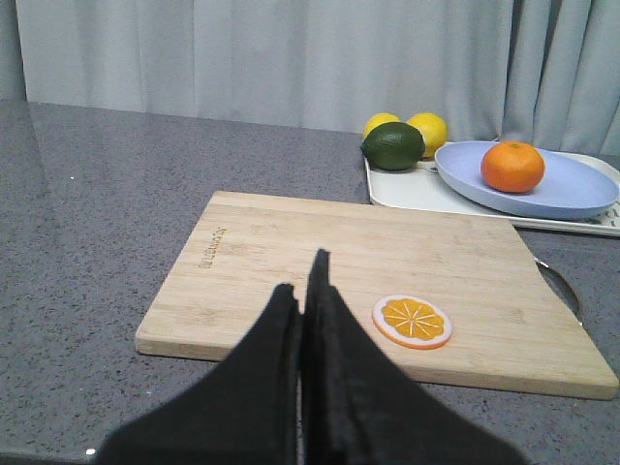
> What depth would a depth sensor at the camera report for the point at (182, 109)? Use centimeters. No need to be exact. Digits only.
84
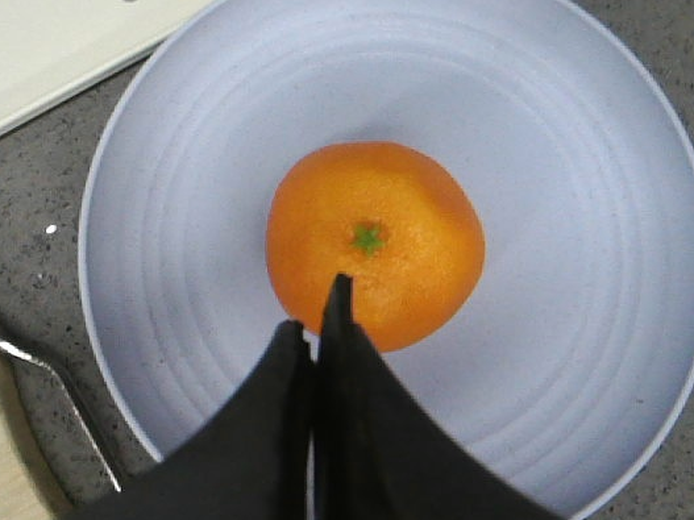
> What depth would a depth sensor at the camera report for the point at (562, 325)? Use centimeters. No need to be exact. Digits only.
26
